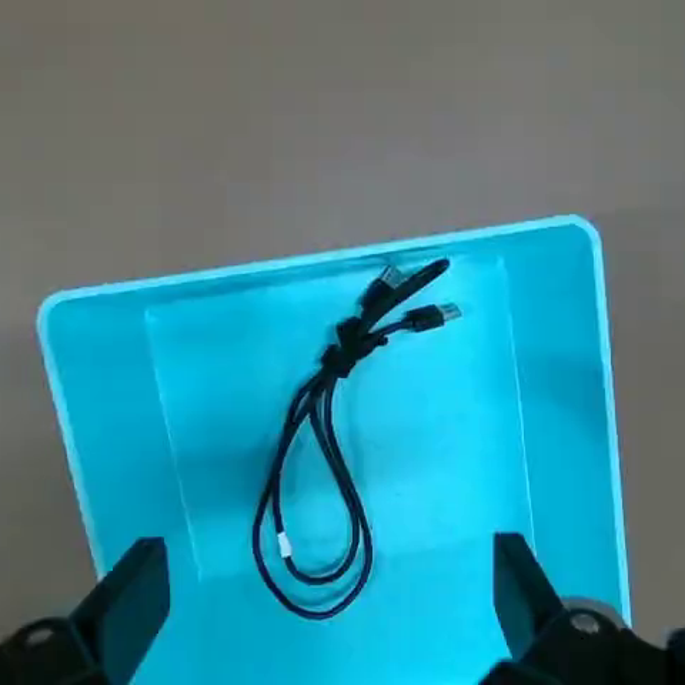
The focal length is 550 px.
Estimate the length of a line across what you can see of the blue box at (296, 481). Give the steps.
Real span ≈ 24.1 cm
Edges: (83, 514), (615, 434)
Span in the image = sqrt((615 - 83)^2 + (514 - 434)^2) = 538 px
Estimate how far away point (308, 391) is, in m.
0.336
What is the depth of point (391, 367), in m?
0.340
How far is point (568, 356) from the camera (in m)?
0.278
